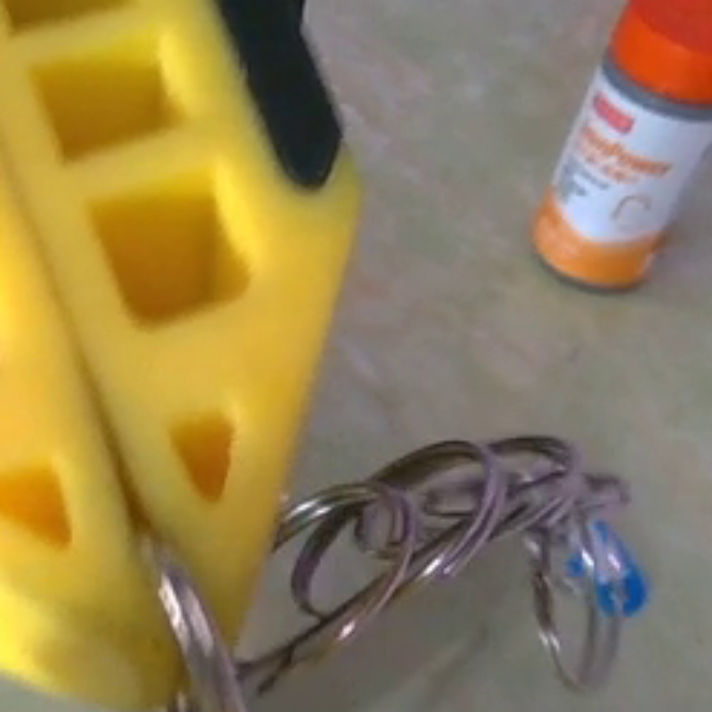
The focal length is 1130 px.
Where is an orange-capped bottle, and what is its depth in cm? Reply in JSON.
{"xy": [690, 44], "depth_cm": 37.9}
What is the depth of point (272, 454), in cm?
8.1
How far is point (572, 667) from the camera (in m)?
0.343
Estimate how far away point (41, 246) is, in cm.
7.9
